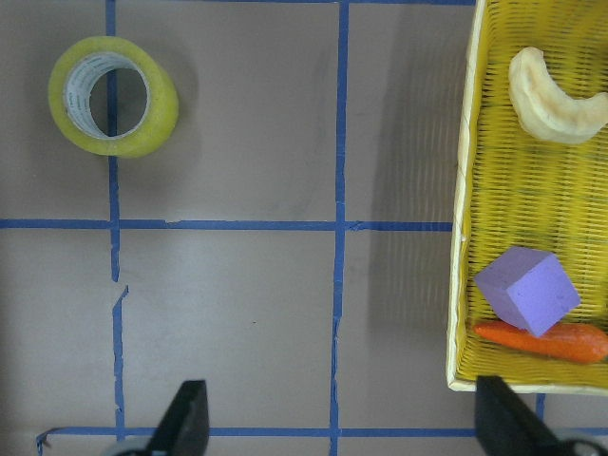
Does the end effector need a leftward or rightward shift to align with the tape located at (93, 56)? left
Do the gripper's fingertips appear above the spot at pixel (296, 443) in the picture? yes
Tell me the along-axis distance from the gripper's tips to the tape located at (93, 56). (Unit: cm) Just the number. 28
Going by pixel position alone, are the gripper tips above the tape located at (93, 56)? no
